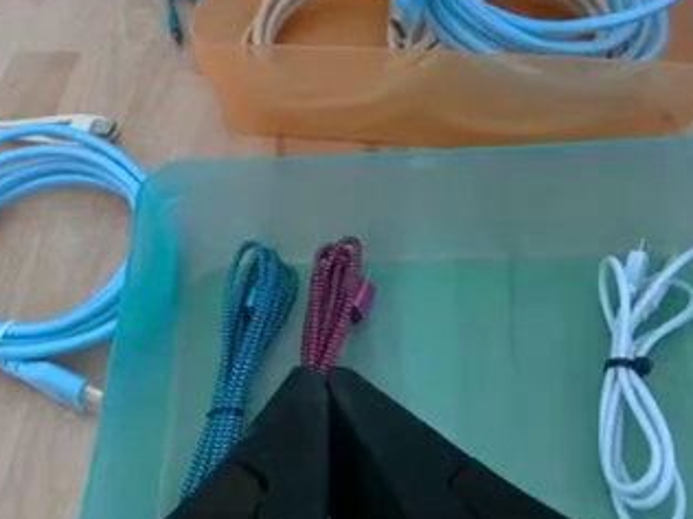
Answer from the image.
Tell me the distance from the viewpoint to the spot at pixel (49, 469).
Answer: About 293 millimeters
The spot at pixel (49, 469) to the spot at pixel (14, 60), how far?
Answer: About 295 millimeters
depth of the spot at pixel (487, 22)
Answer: About 357 millimeters
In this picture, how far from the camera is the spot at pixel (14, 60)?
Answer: About 456 millimeters
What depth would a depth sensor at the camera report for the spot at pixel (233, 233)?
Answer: About 352 millimeters
